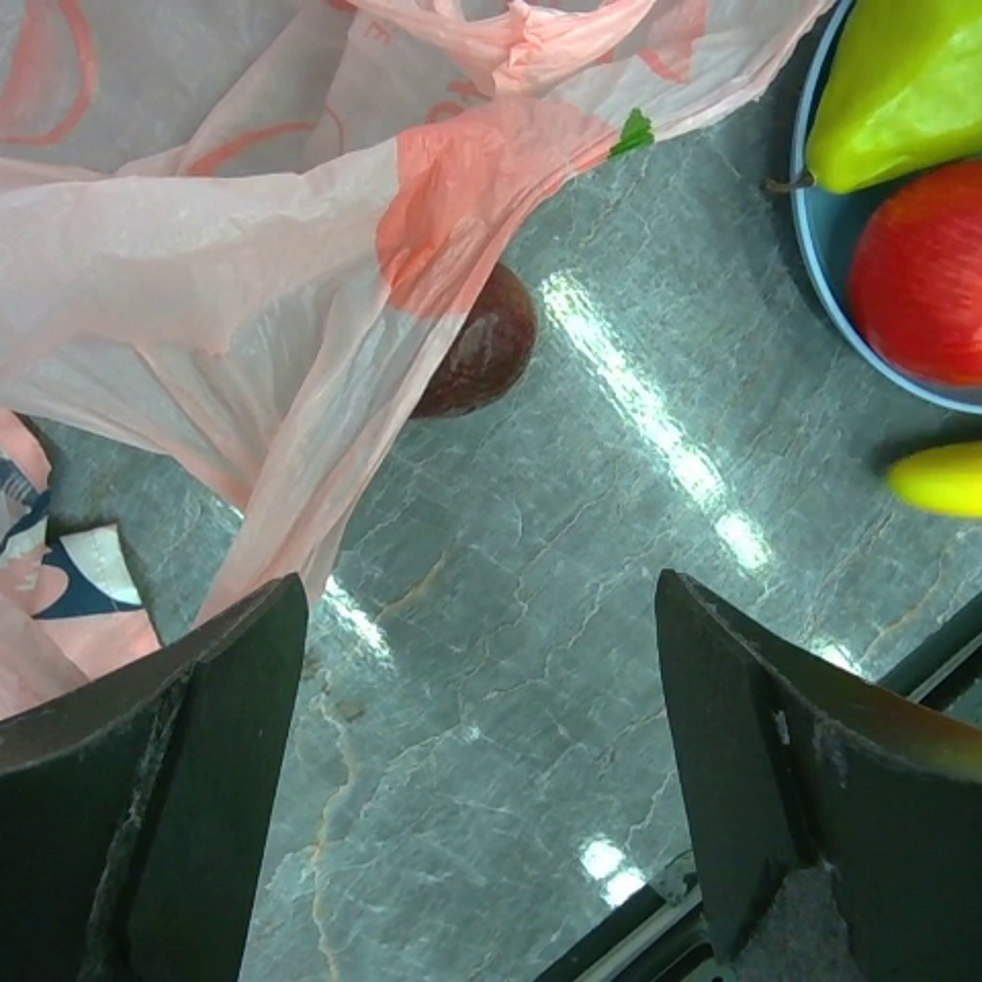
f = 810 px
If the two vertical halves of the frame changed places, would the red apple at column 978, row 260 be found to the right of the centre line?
no
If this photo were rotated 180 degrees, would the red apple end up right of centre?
no
